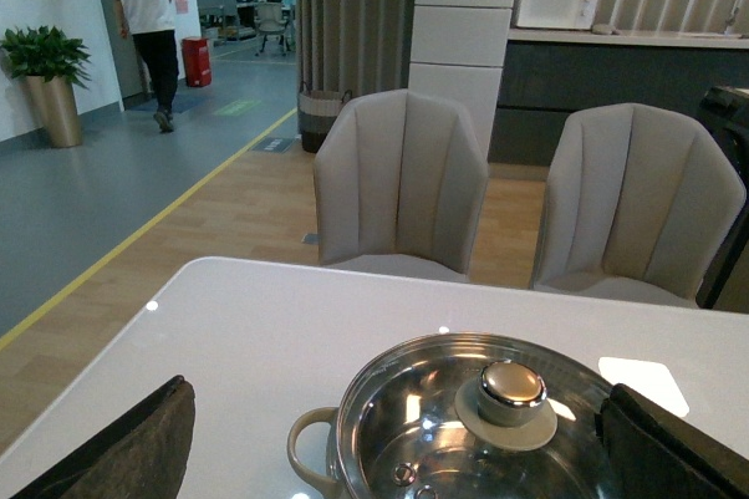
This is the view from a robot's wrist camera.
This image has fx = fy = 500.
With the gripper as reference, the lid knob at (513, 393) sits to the right.
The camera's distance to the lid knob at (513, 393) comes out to 32 cm.
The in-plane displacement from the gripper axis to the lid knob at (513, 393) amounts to 10 cm to the right and 15 cm down.
